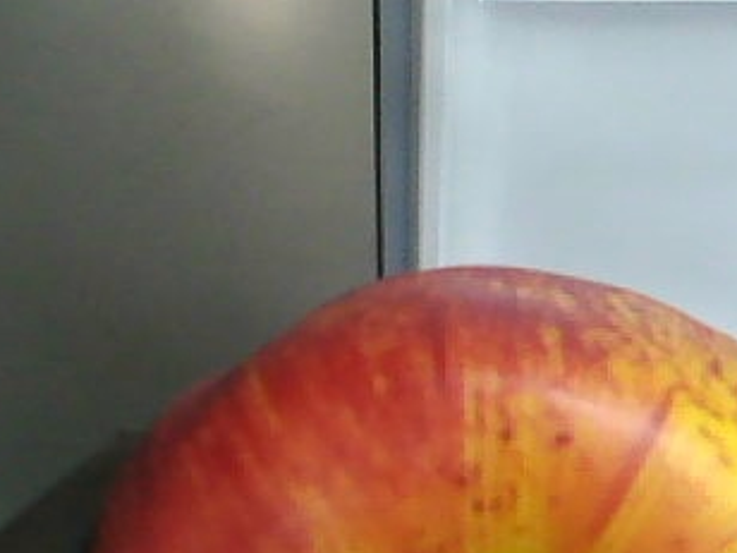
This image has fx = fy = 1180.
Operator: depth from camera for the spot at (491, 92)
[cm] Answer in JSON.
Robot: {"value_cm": 68.2}
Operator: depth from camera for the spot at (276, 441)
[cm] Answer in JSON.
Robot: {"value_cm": 9.0}
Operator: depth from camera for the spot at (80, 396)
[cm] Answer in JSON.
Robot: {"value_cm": 176.8}
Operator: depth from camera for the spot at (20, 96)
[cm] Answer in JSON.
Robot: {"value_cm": 231.2}
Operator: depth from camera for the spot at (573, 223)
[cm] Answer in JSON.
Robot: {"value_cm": 75.3}
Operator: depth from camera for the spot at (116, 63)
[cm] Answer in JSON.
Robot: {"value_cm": 239.3}
